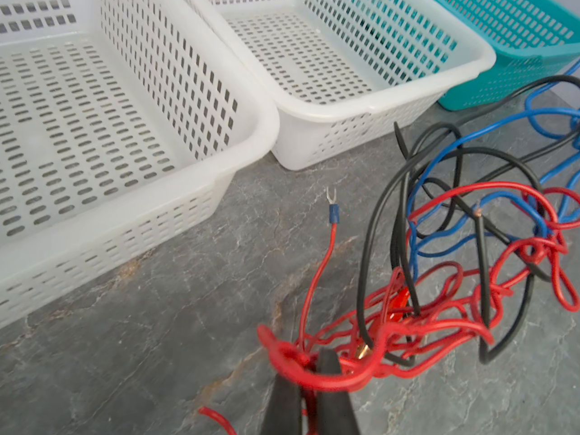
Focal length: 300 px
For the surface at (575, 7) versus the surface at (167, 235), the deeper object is the surface at (575, 7).
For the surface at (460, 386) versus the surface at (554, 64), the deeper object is the surface at (554, 64).
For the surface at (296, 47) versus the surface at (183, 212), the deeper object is the surface at (296, 47).
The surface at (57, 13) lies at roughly 323 mm from the camera.
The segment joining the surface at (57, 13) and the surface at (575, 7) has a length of 776 mm.
